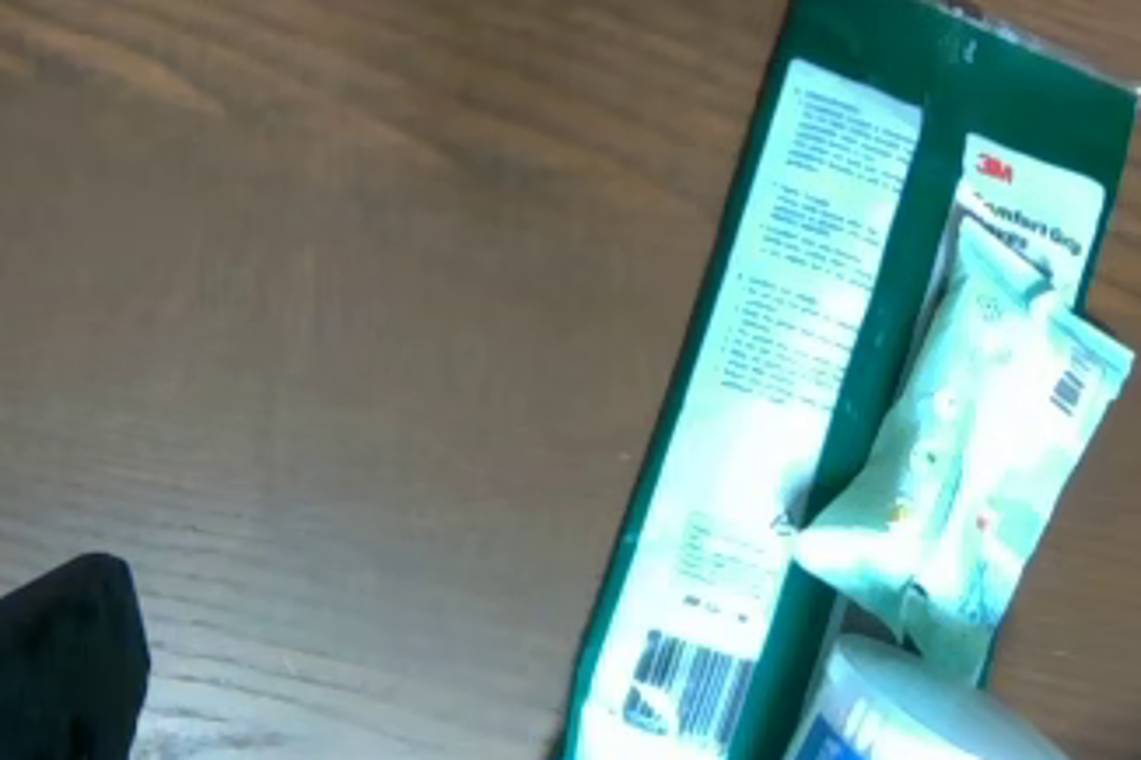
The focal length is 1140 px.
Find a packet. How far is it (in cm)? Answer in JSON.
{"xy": [925, 537], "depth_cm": 35.2}
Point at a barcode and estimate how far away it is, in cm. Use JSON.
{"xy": [691, 677], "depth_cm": 36.0}
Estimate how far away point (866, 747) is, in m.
0.306
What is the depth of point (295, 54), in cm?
37.1
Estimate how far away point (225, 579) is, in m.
0.345
